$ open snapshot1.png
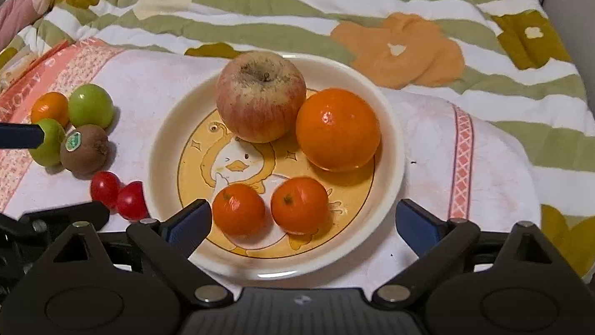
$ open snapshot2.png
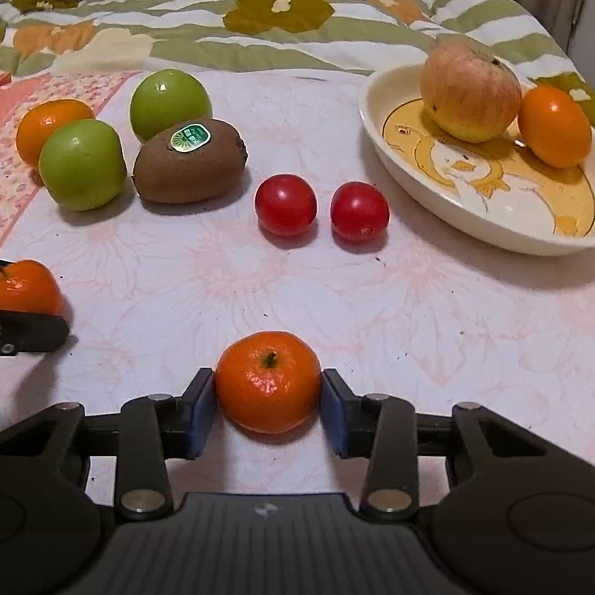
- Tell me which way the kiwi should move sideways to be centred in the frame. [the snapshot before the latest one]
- right
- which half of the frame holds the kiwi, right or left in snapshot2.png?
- left
